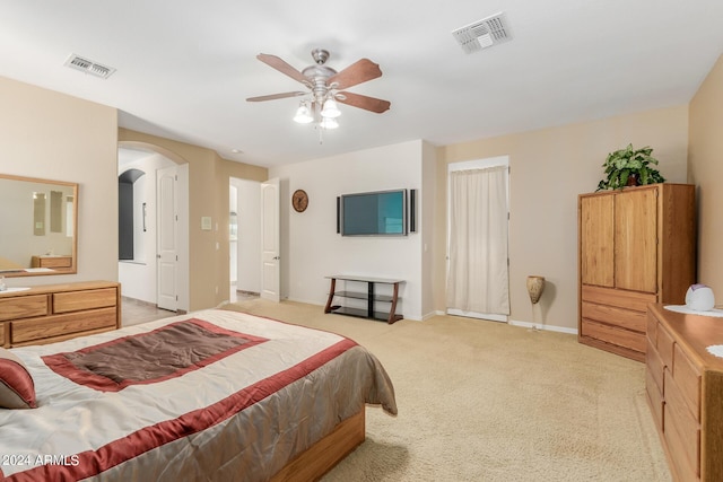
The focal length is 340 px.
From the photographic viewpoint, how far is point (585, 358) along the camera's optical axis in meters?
3.45

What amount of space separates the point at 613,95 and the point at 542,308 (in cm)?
258

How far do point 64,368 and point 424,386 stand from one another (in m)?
2.35

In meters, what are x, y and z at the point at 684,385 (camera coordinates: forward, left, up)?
(1.61, -1.51, -0.68)

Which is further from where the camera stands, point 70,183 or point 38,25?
point 70,183

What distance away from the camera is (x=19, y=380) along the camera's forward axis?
1207 millimetres

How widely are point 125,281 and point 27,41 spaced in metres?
5.42

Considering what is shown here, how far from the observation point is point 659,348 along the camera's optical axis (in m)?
2.17

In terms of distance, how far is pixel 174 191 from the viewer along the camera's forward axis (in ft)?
18.2

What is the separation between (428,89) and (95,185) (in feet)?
11.8

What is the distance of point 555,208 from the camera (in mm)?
4438

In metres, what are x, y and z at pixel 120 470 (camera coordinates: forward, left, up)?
(0.98, 0.69, -0.65)

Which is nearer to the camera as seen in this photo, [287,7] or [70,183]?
[287,7]

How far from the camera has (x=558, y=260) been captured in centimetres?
442

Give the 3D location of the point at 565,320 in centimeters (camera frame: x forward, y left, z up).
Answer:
(436, -258, -100)

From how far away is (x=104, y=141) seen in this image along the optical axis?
371 centimetres

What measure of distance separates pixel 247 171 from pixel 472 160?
4.11 m

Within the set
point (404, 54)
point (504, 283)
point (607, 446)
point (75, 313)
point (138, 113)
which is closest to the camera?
point (607, 446)

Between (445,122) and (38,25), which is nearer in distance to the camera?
(38,25)

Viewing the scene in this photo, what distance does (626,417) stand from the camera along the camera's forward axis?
2365 mm

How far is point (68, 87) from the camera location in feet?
10.6

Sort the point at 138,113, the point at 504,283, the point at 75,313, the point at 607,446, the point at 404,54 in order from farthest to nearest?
the point at 504,283 > the point at 138,113 > the point at 75,313 > the point at 404,54 > the point at 607,446

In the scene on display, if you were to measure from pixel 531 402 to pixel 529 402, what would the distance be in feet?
0.05
